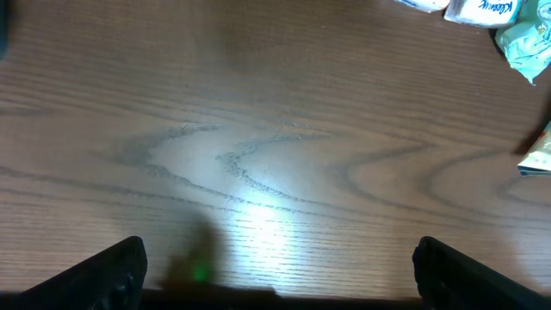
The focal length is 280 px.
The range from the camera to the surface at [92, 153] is 25.3 cm.
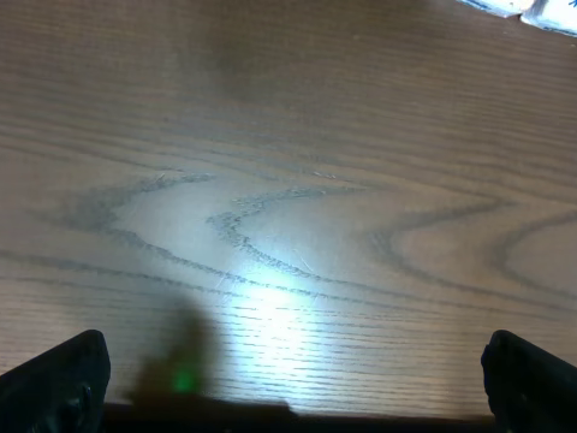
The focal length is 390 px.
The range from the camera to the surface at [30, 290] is 26.9 cm.
